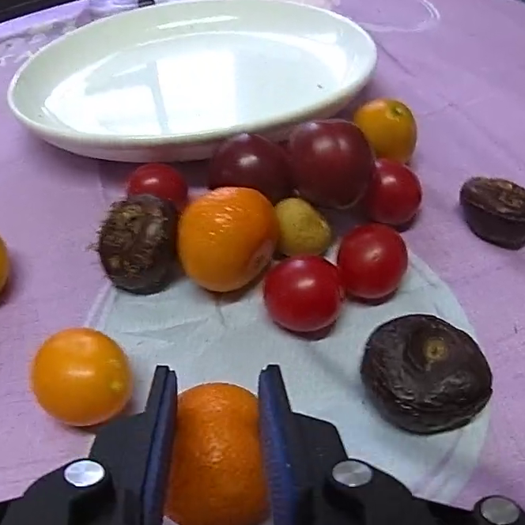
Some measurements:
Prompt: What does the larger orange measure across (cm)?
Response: 4.0 cm

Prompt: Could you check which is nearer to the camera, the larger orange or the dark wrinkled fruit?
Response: the dark wrinkled fruit

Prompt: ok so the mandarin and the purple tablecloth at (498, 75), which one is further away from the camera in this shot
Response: the purple tablecloth

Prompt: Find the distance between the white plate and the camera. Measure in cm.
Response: 22.9 cm

